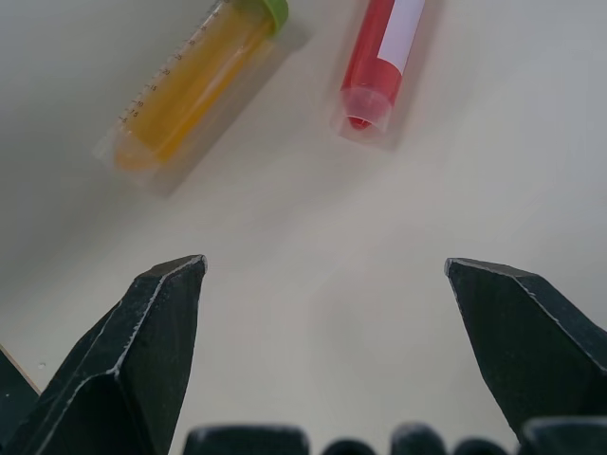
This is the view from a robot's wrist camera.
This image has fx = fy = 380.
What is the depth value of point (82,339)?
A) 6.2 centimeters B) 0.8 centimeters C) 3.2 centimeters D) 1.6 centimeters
A
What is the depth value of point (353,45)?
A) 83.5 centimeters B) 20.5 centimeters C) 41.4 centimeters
B
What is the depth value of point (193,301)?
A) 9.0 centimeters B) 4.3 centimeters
A
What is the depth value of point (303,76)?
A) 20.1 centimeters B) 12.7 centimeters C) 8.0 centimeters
A
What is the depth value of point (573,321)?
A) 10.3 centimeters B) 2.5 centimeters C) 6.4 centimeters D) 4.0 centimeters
C
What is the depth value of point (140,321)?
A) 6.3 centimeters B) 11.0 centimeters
A
